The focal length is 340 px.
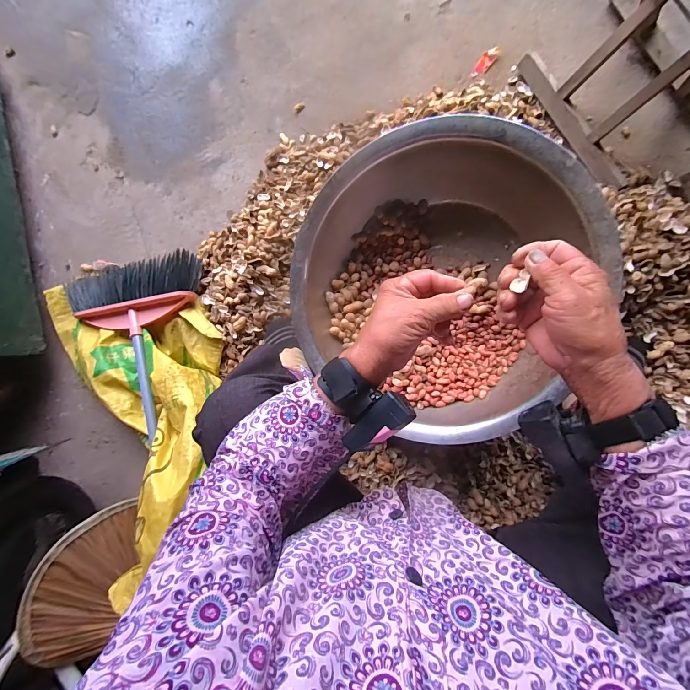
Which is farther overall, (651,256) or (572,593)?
(651,256)

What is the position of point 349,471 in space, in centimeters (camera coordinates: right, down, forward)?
(1.0, 25.2, 67.2)

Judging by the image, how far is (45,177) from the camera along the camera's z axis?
88.1 cm

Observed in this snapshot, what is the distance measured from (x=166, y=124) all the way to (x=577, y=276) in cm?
93.4

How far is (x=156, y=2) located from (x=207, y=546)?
1.131m

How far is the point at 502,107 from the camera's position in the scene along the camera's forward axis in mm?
633

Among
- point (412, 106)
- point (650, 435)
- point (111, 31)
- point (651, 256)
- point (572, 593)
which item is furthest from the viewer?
point (111, 31)

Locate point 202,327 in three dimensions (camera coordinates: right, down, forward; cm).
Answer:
(-30.0, -3.7, 71.2)

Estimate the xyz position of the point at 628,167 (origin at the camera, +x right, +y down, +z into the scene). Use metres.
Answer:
(0.556, -0.347, 0.661)

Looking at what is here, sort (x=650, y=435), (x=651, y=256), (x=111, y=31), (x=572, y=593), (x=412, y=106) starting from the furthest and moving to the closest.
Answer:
1. (x=111, y=31)
2. (x=412, y=106)
3. (x=651, y=256)
4. (x=572, y=593)
5. (x=650, y=435)

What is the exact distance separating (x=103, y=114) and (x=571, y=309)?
1.108 m

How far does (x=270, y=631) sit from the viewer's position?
0.200 metres

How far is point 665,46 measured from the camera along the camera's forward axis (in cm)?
61.5

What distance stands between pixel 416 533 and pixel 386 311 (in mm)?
210

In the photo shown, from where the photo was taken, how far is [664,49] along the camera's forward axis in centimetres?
61.7

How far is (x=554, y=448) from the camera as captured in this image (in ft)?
0.939

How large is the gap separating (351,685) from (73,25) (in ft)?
4.445

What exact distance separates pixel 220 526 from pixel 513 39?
0.968 metres

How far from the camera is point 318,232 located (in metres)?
0.563

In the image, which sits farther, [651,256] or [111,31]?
[111,31]

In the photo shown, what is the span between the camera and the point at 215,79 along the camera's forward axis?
0.787 m

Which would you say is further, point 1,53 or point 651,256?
point 1,53

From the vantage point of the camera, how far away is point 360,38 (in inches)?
28.33
